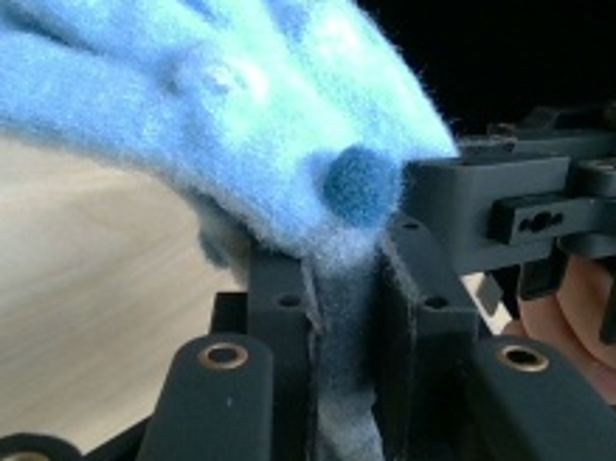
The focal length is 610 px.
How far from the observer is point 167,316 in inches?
9.42

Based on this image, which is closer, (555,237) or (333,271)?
(333,271)

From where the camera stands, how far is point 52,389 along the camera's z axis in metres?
0.190

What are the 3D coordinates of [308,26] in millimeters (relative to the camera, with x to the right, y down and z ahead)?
(0, -33, 99)

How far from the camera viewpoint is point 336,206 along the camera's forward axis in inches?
3.64

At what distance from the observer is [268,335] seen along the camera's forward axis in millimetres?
77

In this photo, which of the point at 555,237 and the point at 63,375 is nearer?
the point at 555,237

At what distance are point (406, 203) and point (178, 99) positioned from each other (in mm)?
43

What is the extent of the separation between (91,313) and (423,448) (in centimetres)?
16.2

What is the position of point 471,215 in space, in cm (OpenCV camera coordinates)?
(2.7, -0.3, 10.3)

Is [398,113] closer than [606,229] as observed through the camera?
Yes

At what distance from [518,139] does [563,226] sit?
3.6 centimetres

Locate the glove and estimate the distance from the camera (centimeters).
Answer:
[175,96], 8.4 centimeters

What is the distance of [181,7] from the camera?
0.296 feet

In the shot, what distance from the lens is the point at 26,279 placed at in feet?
0.658

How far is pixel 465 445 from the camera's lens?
0.075m

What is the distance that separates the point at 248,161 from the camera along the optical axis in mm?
87
